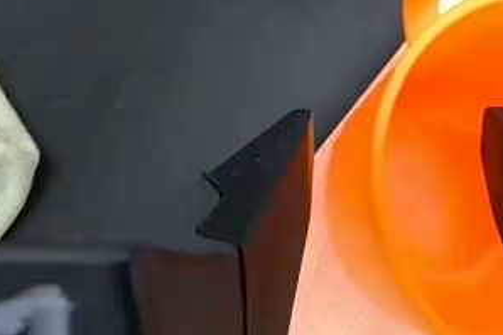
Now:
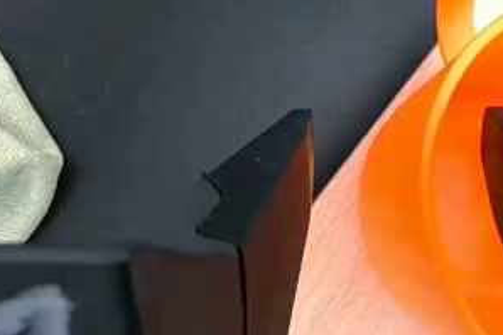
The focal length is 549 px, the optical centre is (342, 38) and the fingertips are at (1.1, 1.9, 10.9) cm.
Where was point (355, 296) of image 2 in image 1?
[320, 286]
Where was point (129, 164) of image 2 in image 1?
[106, 160]
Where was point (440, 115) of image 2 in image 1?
[392, 105]
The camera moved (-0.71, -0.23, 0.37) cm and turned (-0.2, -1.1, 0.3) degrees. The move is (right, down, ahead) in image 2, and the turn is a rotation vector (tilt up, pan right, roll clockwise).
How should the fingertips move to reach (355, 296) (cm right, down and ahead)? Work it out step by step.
Match in image 1: (320, 286)
Lens distortion: small
Without the rotation = (320, 286) rotated by (0.2, 1.1, -0.3) degrees = (332, 284)
Shift in x = 332 - 355 = -23 px
Pixels from centre = 332 - 342 = -10 px
Depth = (focal length * move right - pixels from centre * move ahead) / shift = (549 * (-0.71) - (-10) * 0.37) / (-23) = (-389.79 - (-3.7)) / (-23) = -386.09 / (-23) = 16.8 cm
Right of the camera = (x - centre x) * depth / focal length = (355 - 342) * 16.8 / 549 = 0.4 cm
Down from the camera = (y - centre y) * depth / focal length = (296 - 38) * 16.8 / 549 = 7.9 cm
From the fingertips = (right, down, depth) - fingertips = (0.4, 7.9, 16.8) - (1.1, 1.9, 10.9) = (-0.7, 6.0, 5.9) cm
Between the fingers? no
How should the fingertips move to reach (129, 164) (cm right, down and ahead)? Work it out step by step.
Match in image 1: (106, 160)
Lens distortion: small
Without the rotation = (106, 160) rotated by (0.2, 1.1, -0.3) degrees = (119, 158)
Shift in x = 119 - 129 = -10 px
Pixels from centre = 119 - 342 = -223 px
Depth = (focal length * move right - pixels from centre * move ahead) / shift = (549 * (-0.71) - (-223) * 0.37) / (-10) = (-389.79 - (-82.51)) / (-10) = -307.28 / (-10) = 30.7 cm
Right of the camera ≈ -12.1 cm
Down from the camera ≈ 7.2 cm
From the fingertips = (right, down, depth) - fingertips = (-12.1, 7.2, 30.7) - (1.1, 1.9, 10.9) = (-13.2, 5.3, 19.8) cm
Between the fingers? no
